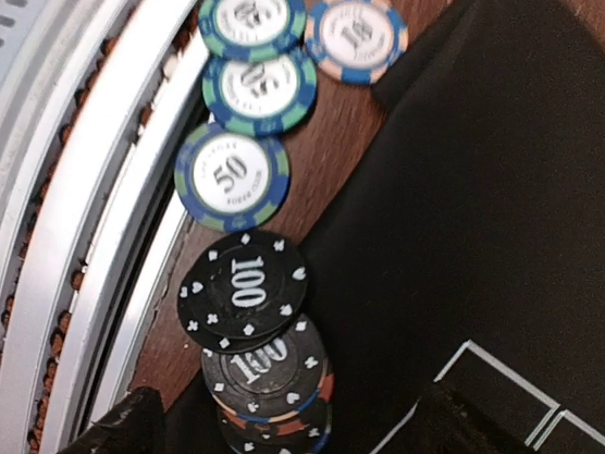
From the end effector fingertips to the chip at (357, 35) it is 12.6 cm.
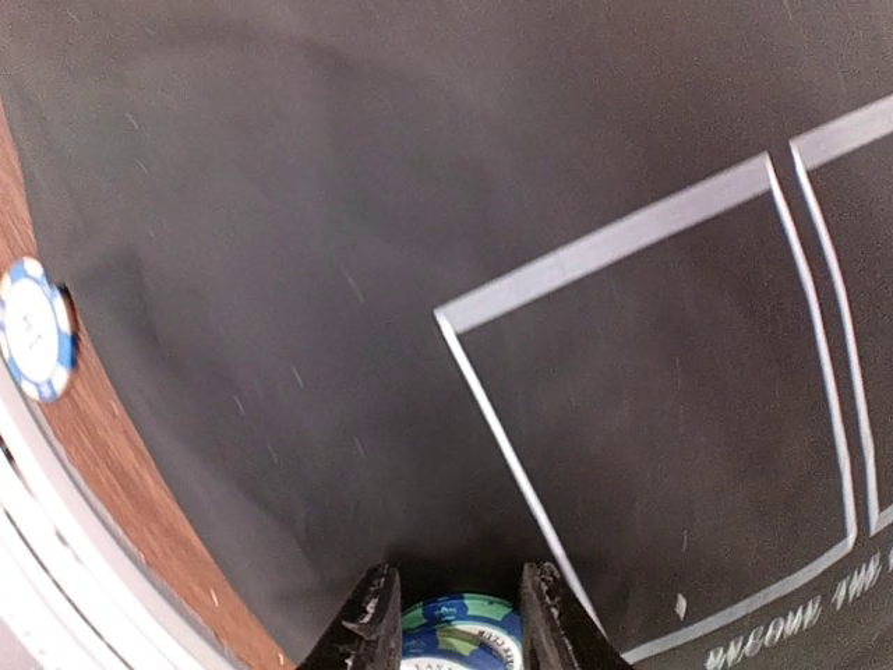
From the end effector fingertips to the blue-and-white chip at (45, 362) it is 12.4 cm.
